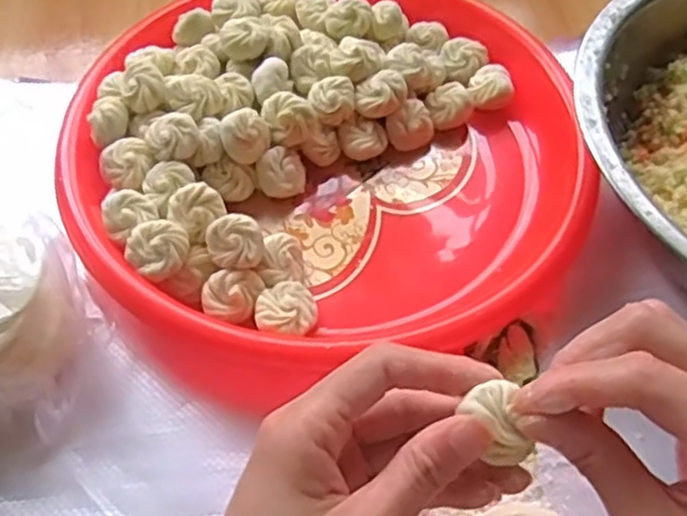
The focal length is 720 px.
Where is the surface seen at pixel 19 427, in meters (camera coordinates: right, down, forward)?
(-0.151, 0.079, 0.337)

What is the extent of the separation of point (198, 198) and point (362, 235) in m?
0.095

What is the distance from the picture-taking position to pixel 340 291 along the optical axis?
1.273 feet

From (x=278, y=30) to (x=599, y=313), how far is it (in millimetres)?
248

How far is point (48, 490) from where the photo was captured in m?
0.328

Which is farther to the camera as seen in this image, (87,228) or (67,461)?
(87,228)

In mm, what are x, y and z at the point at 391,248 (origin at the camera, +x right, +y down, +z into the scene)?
(27, -6, 406)

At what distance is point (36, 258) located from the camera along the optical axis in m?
0.338

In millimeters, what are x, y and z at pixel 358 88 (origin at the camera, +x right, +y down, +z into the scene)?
(9, -102, 432)

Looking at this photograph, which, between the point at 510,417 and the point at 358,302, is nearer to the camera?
the point at 510,417

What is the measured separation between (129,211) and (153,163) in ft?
0.124

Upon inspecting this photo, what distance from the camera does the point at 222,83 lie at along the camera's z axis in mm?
426

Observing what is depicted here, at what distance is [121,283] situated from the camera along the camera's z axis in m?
0.352

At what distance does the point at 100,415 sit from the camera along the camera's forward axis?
13.68 inches

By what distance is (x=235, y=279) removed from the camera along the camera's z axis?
0.363m

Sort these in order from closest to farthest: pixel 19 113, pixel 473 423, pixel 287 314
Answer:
pixel 473 423 < pixel 287 314 < pixel 19 113

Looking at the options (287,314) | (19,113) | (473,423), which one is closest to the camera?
(473,423)

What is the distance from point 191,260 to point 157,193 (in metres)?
0.045

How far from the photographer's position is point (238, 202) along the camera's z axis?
41.5 centimetres

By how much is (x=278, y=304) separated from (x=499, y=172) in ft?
0.537

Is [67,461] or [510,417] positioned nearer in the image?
[510,417]

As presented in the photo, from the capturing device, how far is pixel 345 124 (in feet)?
1.419

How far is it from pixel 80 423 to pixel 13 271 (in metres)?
0.078
